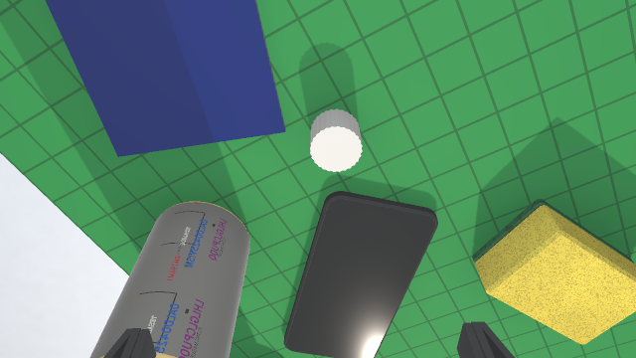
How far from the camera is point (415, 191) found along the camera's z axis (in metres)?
0.30

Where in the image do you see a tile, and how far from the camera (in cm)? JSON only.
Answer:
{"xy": [172, 70], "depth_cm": 25.2}

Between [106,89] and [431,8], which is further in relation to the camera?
[106,89]

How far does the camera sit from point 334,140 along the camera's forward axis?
254 mm

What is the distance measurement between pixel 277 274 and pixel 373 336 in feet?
0.31

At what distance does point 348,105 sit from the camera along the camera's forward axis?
10.50 inches

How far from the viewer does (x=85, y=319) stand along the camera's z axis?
1526 mm

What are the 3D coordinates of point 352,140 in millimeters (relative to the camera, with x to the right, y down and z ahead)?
(19, -21, 254)

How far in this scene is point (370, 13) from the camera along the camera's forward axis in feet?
0.78

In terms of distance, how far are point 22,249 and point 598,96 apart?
1.53m

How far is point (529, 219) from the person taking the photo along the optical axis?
0.30 metres

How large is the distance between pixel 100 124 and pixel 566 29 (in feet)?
0.87

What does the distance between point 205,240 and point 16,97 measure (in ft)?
0.44

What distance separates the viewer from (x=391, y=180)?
294 millimetres

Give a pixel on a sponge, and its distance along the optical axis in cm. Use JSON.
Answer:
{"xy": [558, 273], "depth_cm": 28.9}

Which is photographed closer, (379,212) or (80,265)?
(379,212)

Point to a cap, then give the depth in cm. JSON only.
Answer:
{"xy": [335, 140], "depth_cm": 25.4}

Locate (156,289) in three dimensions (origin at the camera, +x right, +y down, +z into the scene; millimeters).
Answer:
(-82, 56, 235)

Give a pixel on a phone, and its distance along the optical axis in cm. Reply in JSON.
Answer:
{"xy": [357, 274], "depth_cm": 32.8}

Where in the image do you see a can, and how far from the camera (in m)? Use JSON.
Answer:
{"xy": [185, 283], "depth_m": 0.241}

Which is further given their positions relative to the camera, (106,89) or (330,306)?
(330,306)

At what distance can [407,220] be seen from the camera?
301 mm
